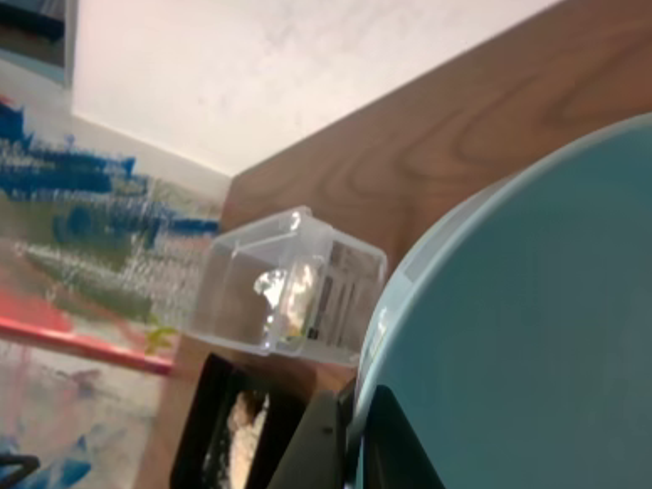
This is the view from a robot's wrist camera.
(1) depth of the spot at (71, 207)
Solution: ~1.101 metres
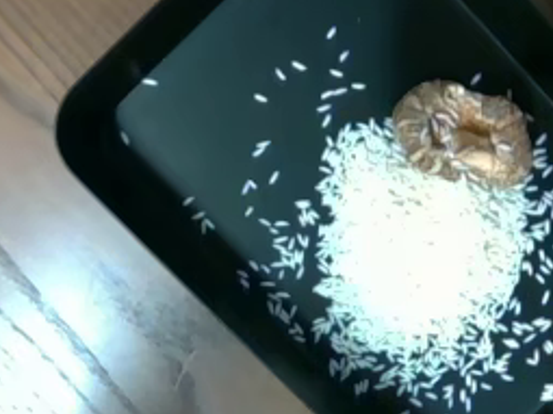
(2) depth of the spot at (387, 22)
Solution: ~0.322 metres
